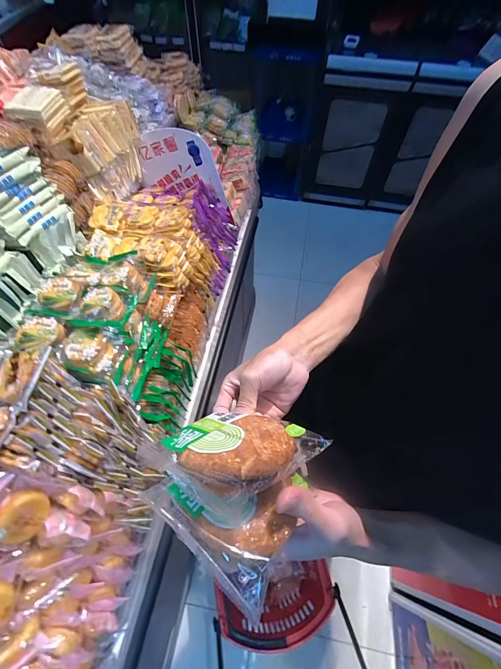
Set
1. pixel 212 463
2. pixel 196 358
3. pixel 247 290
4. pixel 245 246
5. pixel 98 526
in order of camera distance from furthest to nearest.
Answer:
pixel 247 290 > pixel 245 246 > pixel 196 358 > pixel 98 526 > pixel 212 463

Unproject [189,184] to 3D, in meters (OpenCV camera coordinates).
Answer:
(-0.157, -0.383, 0.768)

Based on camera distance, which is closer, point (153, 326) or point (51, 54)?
point (153, 326)

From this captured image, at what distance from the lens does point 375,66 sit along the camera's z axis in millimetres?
1617

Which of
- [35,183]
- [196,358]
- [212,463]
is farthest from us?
[196,358]

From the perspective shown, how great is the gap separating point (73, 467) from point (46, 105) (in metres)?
0.604

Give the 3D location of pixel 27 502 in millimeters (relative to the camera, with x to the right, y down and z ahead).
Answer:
(-249, 188, 335)

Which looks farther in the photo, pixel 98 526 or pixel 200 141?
pixel 200 141

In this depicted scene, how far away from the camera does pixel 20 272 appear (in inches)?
18.04

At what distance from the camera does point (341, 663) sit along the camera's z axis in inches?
39.56

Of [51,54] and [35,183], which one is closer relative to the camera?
[35,183]

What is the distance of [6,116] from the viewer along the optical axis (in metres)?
0.528

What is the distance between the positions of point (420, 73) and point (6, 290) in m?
1.931

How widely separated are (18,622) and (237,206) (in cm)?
87.1

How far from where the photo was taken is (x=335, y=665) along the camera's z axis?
39.41 inches

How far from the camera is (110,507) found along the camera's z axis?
0.428 metres

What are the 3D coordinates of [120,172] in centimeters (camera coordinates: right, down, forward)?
(-28.1, -35.0, 64.7)

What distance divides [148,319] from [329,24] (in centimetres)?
184.8

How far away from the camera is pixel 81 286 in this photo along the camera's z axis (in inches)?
19.20

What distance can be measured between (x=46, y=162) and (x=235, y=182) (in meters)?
0.450

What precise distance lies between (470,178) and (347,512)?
289 millimetres

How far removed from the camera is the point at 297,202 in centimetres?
220.0

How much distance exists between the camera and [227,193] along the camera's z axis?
0.804 metres
